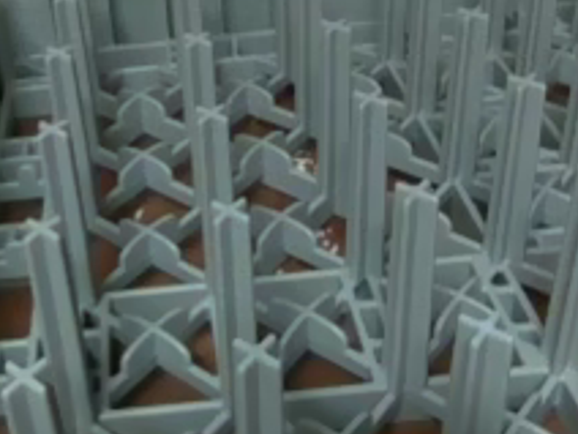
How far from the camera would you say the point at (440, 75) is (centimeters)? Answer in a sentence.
In this image, the depth of the point at (440, 75) is roughly 43.1 cm.
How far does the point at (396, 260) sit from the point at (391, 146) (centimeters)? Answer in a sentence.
The point at (391, 146) and the point at (396, 260) sit about 13.6 cm from each other.
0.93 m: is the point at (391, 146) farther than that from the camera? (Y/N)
N.
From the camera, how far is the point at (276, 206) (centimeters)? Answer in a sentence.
Relative to the camera, the point at (276, 206) sits at a depth of 39.0 cm.
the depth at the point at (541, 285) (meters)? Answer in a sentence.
In camera coordinates, the point at (541, 285) has a depth of 0.345 m.
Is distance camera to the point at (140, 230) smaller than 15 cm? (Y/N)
N.
